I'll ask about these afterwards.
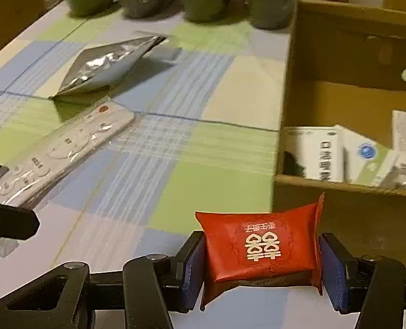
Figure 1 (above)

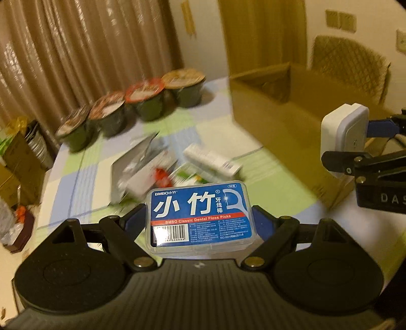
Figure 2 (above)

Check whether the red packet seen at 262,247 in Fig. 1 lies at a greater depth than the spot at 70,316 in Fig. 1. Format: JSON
{"result": true}
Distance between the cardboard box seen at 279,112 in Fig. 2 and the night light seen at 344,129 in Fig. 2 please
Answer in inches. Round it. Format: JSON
{"result_in": 7}
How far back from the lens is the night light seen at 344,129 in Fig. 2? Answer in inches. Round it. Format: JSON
{"result_in": 5}
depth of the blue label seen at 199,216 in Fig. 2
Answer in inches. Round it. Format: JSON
{"result_in": 5}
